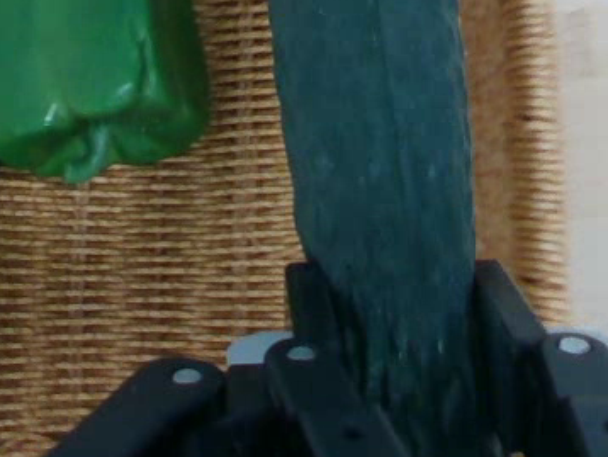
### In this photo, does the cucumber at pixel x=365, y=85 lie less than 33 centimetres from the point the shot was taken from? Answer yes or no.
yes

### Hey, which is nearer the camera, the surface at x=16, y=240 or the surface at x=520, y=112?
the surface at x=520, y=112

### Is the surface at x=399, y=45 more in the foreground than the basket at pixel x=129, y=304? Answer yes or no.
yes

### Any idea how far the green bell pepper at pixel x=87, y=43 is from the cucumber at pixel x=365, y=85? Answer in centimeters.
15.9 centimetres

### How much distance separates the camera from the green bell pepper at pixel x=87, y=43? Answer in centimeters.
31.6 centimetres

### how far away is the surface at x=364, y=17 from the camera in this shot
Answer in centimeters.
18.3 centimetres

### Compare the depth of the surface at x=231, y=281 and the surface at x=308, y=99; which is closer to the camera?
the surface at x=308, y=99

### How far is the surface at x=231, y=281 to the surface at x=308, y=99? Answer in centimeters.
16.4 centimetres

